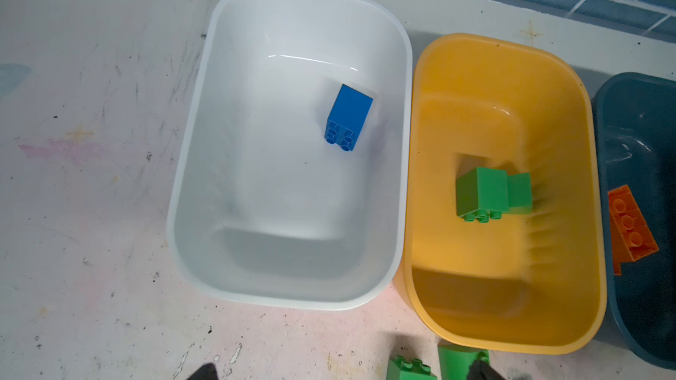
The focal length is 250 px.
Input: Straight-line check: does the blue brick at (349, 111) lie more than 350 millimetres from the fingertips?
[a] No
[b] Yes
Output: a
Input: which way does the white tub at (286, 217) need to move to get to the green brick at (518, 182)? left or right?
[a] left
[b] right
Output: b
Input: In the photo, is the blue brick at (349, 111) further right or further left than the green lego at (483, 201)?
[a] left
[b] right
Output: a
Input: Is the gripper's fingertip position past the green lego at (483, 201) after moving 300 millimetres forward?
[a] No
[b] Yes
Output: b
Input: In this photo, which way must the blue brick at (349, 111) travel vertically to reach the green brick at (518, 182): up or down?
[a] up
[b] down
Output: b
Input: Relative to the blue brick at (349, 111), is the green lego at (483, 201) up or down in the image?
[a] up
[b] down
Output: b
Input: Would the fingertips end up beyond the green brick at (518, 182) if the gripper moved forward exactly 70 millimetres?
[a] Yes
[b] No
Output: b
